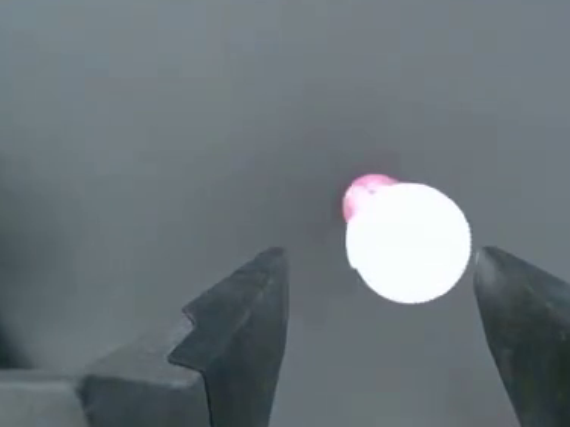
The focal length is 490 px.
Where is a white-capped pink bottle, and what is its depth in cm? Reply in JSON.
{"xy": [407, 241], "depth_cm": 9.5}
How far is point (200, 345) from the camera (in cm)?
6.4
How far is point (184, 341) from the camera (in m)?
0.064
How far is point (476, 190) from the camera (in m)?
0.170
